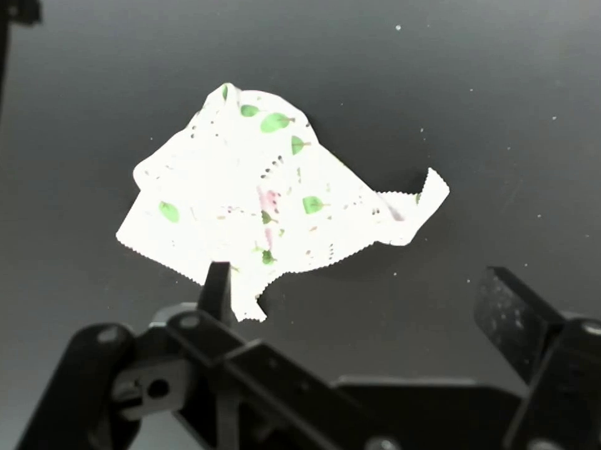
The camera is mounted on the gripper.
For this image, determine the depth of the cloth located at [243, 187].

About 26.7cm.

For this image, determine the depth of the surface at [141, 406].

About 11.1cm.

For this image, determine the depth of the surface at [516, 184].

About 28.2cm.

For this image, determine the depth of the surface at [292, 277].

About 32.5cm.

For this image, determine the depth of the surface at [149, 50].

About 29.4cm.

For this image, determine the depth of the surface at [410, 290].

About 31.3cm.

